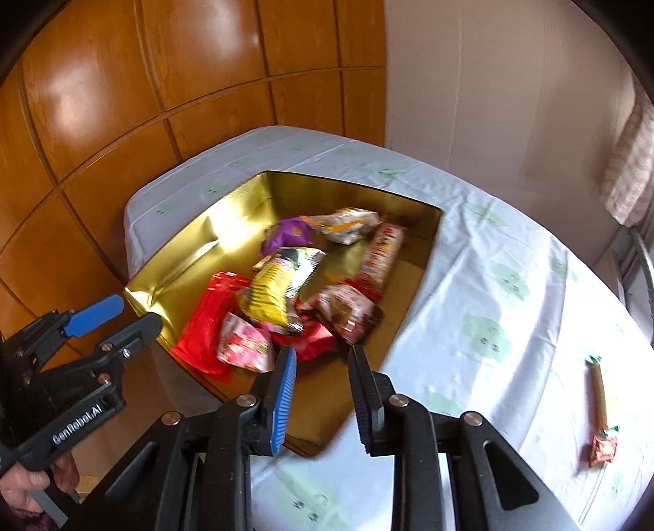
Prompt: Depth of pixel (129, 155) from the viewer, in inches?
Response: 19.5 inches

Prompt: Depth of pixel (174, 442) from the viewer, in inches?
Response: 2.2 inches

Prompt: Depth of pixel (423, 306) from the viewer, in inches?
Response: 9.3 inches

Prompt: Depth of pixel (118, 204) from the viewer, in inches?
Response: 21.6 inches

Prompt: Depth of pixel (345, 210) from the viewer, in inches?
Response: 11.2 inches

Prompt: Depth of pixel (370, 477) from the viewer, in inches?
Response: 5.8 inches

